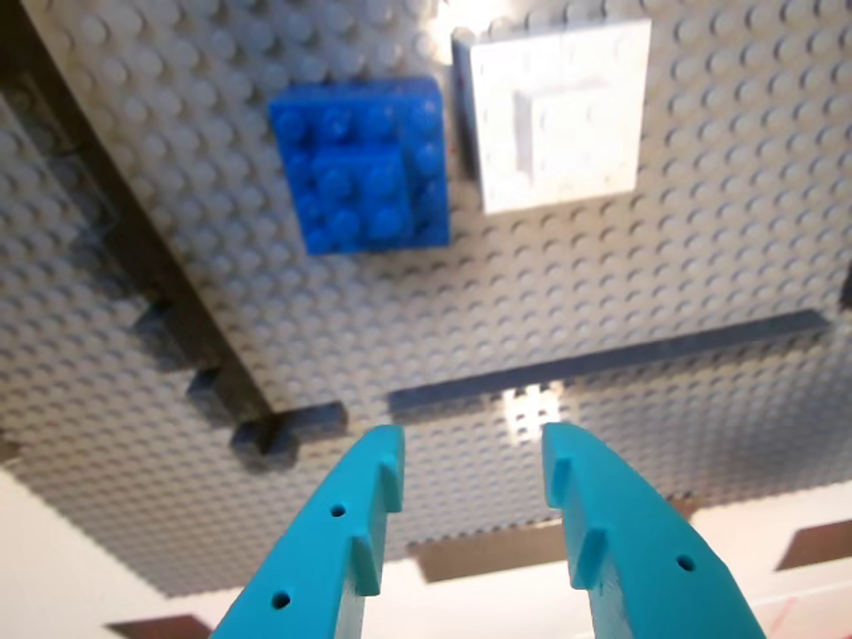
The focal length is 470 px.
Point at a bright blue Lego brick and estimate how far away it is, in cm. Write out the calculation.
Location: (360, 145)
Edge pixels: (287, 172), (443, 161)
Apparent size = sqrt((443 - 287)^2 + (172 - 161)^2) = 156 px
Real size: about 2.8 cm
Depth = focal length * real size / apparent size = 470 * 2.8 / 156 = 8.4 cm
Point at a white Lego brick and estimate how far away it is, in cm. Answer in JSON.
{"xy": [554, 99], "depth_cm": 7.3}
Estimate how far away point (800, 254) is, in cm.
12.9
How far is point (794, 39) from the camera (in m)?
0.095
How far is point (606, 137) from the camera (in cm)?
7.7
